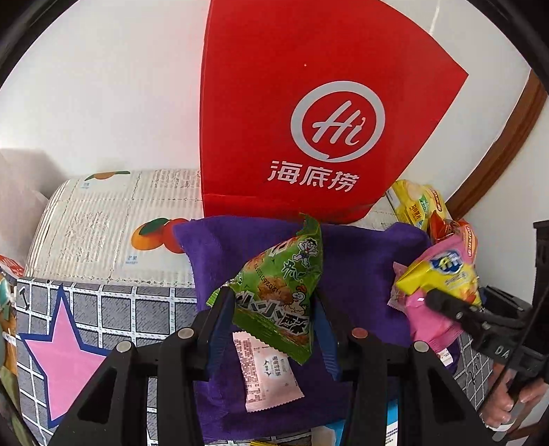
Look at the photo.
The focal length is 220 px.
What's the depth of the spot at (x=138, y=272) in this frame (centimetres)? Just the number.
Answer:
19.7
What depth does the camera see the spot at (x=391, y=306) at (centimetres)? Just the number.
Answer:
23.2
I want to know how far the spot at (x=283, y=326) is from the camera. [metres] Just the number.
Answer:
0.112
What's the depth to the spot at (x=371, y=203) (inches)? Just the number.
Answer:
10.4
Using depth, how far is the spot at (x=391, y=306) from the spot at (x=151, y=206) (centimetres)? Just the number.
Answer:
34.1
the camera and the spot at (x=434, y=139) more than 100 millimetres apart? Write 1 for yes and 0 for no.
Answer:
1
